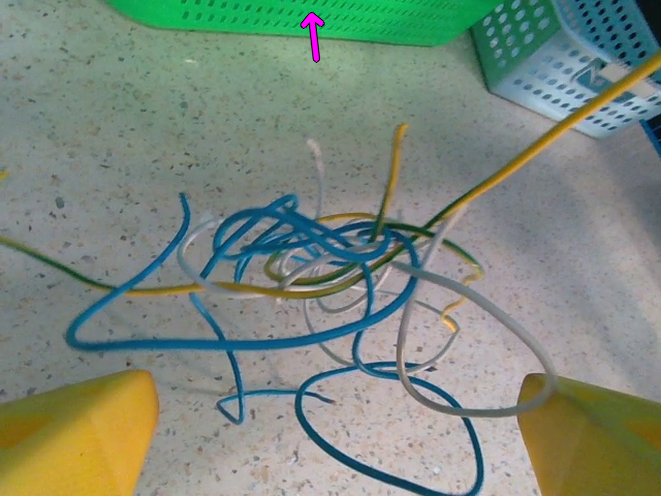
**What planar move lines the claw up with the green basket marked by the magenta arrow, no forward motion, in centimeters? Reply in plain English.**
1.8 centimetres left and 8.9 centimetres up, then it's aligned.

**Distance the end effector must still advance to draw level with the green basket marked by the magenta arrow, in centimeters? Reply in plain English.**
22.9 centimetres from the fingertips.

